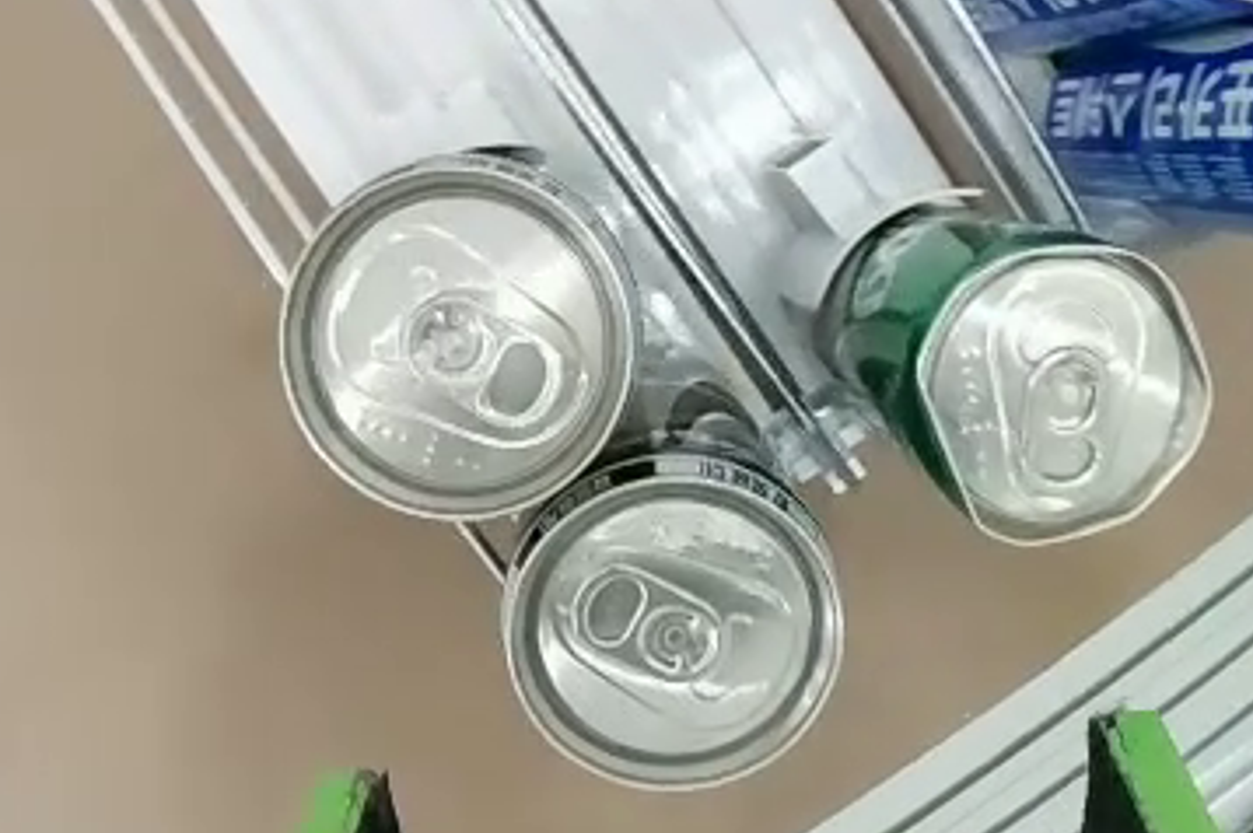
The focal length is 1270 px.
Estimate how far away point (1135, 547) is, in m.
0.366
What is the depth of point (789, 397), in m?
0.333
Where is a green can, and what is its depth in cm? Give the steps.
Pixel: (1030, 358)
Edges: (914, 452), (1138, 257)
Size in pixels = √((1138 − 914)² + (452 − 257)²) = 297 px
Actual size ≈ 4.9 cm
Depth = focal length × actual size / size in pixels = 1270 × 4.9 / 297 = 21.0 cm
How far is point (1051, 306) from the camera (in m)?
0.200
